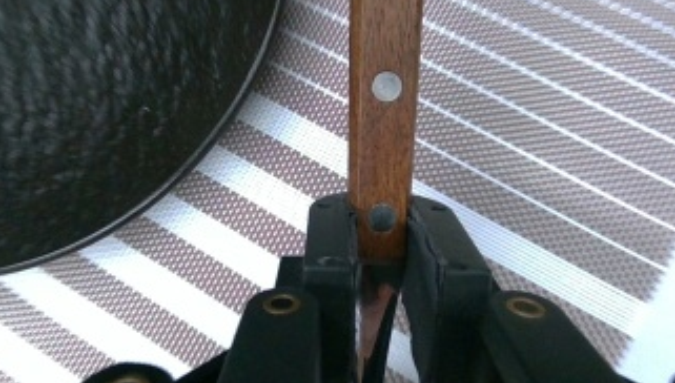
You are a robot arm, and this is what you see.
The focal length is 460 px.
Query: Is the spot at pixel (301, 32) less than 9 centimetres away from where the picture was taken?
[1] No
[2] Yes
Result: [1] No
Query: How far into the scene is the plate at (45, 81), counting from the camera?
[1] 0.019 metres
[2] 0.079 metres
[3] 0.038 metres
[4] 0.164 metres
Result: [4] 0.164 metres
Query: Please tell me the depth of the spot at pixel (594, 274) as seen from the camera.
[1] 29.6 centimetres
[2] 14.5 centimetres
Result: [2] 14.5 centimetres
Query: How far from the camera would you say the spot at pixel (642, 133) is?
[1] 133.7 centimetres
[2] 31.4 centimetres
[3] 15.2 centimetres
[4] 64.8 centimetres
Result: [3] 15.2 centimetres
